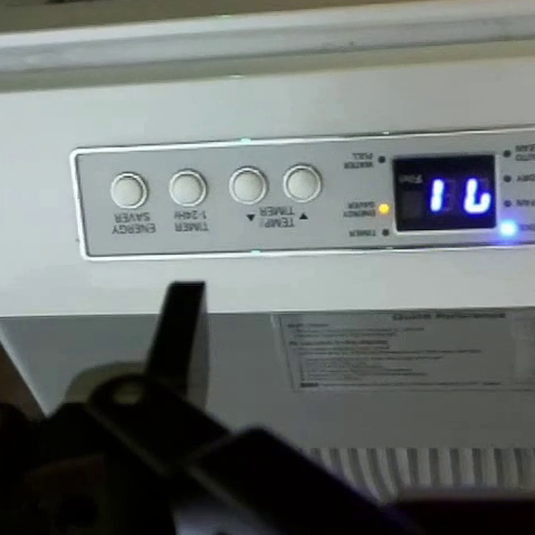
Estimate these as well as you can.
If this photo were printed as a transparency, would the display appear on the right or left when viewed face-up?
right
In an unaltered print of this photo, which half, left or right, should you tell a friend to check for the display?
right
